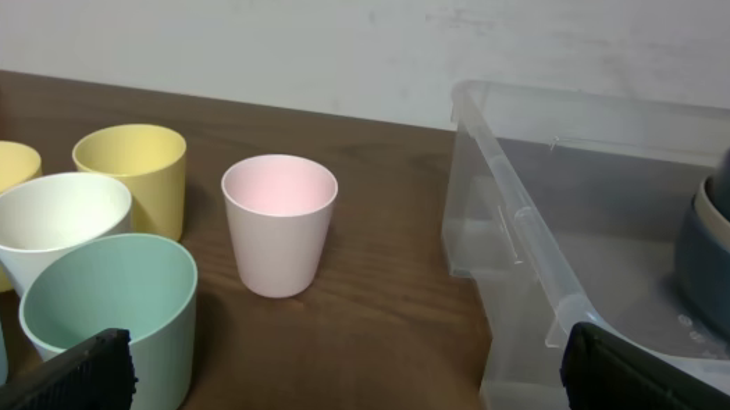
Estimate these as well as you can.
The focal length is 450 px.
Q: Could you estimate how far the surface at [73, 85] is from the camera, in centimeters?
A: Maybe 59.8 centimeters.
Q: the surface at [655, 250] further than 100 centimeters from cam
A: No
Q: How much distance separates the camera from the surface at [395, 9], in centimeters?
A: That's 53.6 centimeters.
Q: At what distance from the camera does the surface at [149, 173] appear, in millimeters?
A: Its depth is about 295 millimeters.
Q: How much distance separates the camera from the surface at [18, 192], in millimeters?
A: 260 millimeters or so.
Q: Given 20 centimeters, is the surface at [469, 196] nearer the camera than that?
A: No
